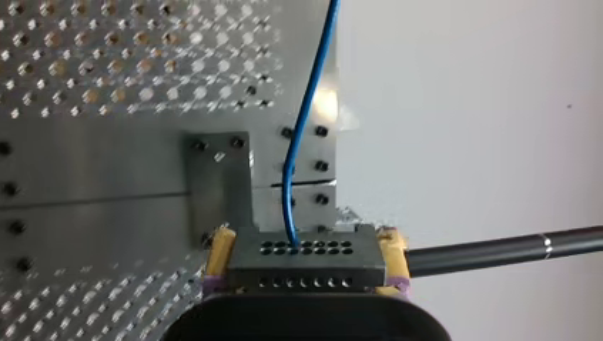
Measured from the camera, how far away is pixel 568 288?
0.497 m

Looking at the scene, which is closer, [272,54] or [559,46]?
[272,54]

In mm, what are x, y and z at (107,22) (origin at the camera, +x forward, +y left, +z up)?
(317, 141, 108)

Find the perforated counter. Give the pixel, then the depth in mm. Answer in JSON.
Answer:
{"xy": [106, 77], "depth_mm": 323}

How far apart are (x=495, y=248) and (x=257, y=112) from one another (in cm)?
30.6

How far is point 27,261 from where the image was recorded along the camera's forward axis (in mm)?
335

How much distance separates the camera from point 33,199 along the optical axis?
0.328 meters

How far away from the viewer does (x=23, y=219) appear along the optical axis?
0.329 meters

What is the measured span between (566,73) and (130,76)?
411 millimetres

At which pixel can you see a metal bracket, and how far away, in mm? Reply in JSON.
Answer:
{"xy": [220, 176], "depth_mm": 352}

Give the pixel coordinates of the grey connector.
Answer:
(305, 246)

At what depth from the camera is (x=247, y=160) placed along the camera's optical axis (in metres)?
0.354

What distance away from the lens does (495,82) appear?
0.420 metres

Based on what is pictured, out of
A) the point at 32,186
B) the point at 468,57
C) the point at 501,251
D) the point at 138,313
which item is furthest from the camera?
the point at 501,251

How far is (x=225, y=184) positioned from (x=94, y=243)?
0.372 ft

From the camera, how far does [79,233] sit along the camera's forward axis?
0.340 m

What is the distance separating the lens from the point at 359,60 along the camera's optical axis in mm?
378

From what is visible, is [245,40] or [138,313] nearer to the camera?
[245,40]

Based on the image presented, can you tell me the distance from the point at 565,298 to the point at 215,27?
48.4cm

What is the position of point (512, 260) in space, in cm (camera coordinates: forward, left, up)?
(47.2, -23.3, -9.9)
